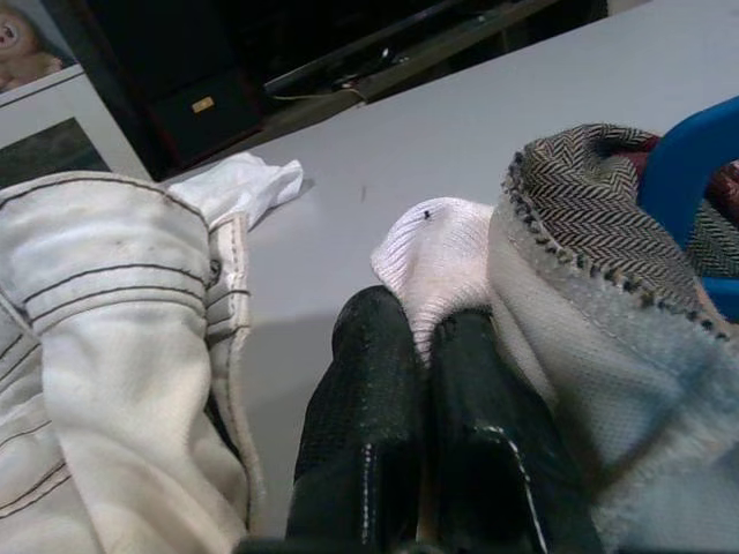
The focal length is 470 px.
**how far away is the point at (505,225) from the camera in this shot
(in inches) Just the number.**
2.8

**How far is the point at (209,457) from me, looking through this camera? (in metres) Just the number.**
0.103

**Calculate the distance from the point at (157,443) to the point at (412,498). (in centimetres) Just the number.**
5.8

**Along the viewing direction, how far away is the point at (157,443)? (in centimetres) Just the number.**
9.4

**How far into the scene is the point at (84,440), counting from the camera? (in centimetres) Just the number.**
9.0

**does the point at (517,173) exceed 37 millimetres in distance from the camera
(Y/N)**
Y

